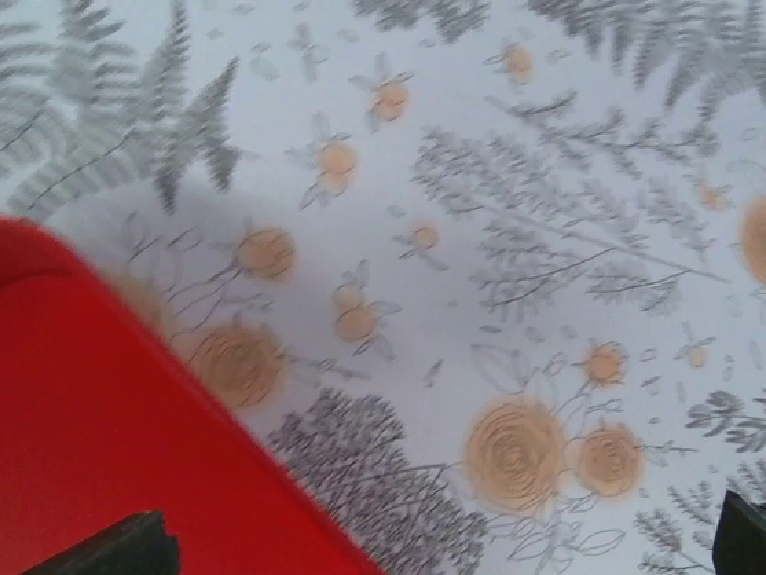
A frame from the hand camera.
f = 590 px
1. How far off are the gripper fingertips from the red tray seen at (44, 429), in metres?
~0.141 meters
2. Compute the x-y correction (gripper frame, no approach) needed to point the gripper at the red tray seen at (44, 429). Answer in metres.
0.121 meters to the left, 0.026 meters down
